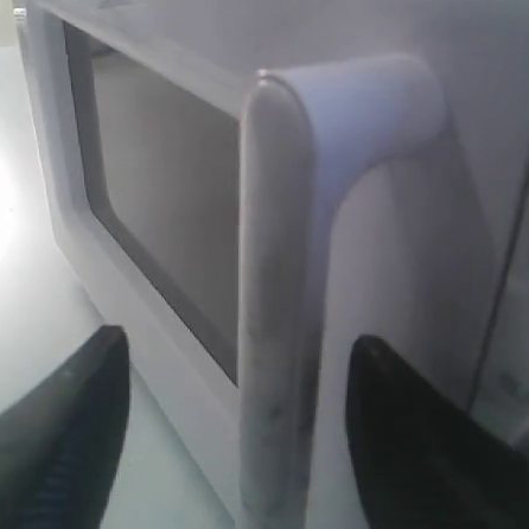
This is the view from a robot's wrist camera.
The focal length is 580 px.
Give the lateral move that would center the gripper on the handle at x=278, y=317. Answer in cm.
right by 0.8 centimeters
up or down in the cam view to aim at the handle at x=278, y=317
up
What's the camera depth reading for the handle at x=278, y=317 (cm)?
about 11.0 centimeters
